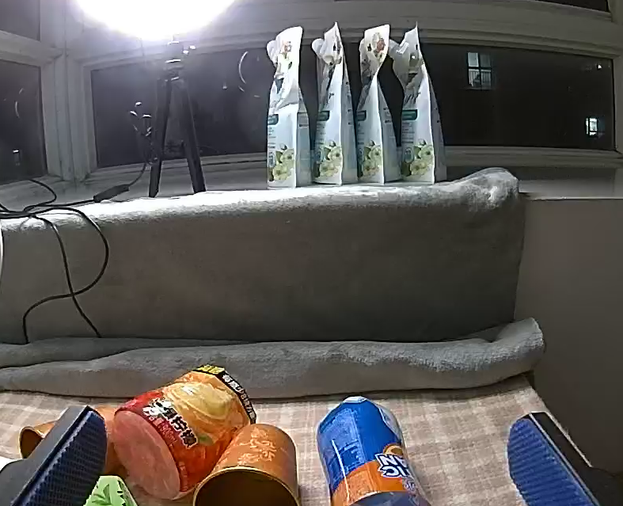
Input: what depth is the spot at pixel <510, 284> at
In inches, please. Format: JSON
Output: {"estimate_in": 20}
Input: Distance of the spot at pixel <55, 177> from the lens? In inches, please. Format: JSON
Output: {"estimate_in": 47}
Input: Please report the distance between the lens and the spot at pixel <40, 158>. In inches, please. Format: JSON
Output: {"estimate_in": 45}
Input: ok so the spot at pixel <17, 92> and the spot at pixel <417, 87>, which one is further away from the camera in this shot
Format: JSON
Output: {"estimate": "spot at pixel <17, 92>"}
